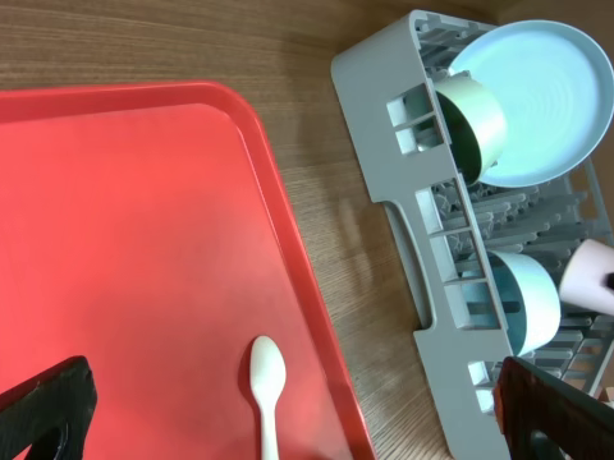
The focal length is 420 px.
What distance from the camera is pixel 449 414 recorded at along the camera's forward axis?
0.461 metres

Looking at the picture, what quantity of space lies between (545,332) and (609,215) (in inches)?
18.47

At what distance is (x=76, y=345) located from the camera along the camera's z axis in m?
0.248

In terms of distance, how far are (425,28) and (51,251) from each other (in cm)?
39.4

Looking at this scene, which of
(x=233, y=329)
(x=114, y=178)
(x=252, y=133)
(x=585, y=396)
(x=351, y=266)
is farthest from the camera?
(x=351, y=266)

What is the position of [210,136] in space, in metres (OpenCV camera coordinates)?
(-0.079, -0.077, 0.339)

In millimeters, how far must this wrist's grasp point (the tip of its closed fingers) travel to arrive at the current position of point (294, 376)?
271

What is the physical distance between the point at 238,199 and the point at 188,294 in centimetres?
9.0

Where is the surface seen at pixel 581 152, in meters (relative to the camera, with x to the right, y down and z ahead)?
(0.303, -0.086, 0.460)

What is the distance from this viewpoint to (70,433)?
8.5cm

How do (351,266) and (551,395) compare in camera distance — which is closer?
(551,395)

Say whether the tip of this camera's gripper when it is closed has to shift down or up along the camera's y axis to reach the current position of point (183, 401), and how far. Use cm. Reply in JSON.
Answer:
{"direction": "down", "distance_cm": 8.6}

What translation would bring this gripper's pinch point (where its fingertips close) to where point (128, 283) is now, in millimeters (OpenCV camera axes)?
(-117, 2, 180)

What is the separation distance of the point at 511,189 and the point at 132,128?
21.21 inches

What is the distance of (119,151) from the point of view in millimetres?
288

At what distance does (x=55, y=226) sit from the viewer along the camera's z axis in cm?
25.3

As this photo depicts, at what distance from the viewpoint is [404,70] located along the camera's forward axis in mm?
402

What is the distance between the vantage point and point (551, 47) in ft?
1.530

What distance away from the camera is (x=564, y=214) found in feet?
2.296

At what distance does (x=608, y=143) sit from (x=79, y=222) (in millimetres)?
815

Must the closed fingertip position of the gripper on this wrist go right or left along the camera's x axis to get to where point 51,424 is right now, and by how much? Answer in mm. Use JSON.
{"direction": "left", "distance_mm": 46}

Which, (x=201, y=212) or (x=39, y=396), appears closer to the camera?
(x=39, y=396)

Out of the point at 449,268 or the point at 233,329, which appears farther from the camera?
the point at 449,268

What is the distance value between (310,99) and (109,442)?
0.345 meters

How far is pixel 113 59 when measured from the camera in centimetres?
29.9

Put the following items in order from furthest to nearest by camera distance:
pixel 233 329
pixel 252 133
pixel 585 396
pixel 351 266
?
pixel 351 266 > pixel 252 133 > pixel 233 329 > pixel 585 396

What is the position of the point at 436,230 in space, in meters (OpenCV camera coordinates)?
(0.132, 0.001, 0.425)
